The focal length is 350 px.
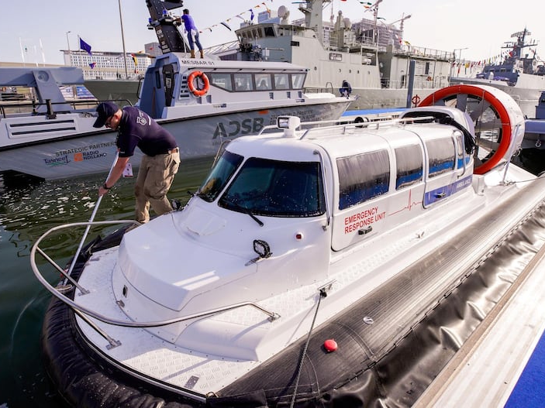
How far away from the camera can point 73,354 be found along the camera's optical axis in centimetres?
279

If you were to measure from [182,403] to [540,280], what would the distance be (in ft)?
14.6

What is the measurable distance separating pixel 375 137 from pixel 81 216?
6829mm

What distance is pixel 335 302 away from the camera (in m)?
3.10

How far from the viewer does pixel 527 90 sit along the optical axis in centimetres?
3154

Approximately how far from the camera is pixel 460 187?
17.4 ft

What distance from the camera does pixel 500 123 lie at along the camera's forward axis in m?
6.90

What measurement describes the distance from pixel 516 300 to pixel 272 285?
9.56 ft

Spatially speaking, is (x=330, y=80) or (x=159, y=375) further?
(x=330, y=80)

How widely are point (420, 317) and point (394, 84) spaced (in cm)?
2831

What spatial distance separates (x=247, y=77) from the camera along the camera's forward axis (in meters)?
11.8

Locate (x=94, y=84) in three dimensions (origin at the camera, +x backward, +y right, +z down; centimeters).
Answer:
(-1984, -1014, -683)

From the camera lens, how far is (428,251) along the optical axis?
4161mm

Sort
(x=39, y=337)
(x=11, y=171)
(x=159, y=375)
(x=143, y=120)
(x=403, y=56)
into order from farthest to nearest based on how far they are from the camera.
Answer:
(x=403, y=56) > (x=11, y=171) > (x=143, y=120) > (x=39, y=337) > (x=159, y=375)

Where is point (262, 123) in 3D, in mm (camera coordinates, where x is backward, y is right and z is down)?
(-12197, -352, -2827)

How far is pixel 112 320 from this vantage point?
2.28 meters

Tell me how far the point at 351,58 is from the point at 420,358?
78.2 feet

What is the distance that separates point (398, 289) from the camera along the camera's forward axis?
133 inches

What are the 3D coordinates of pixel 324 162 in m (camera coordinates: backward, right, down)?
(-3.20, 0.48, -0.38)

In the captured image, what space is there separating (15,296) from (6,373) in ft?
5.19

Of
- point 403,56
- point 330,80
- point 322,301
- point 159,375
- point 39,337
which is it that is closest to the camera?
point 159,375

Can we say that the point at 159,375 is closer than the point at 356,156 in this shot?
Yes

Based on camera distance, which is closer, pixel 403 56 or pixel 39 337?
pixel 39 337
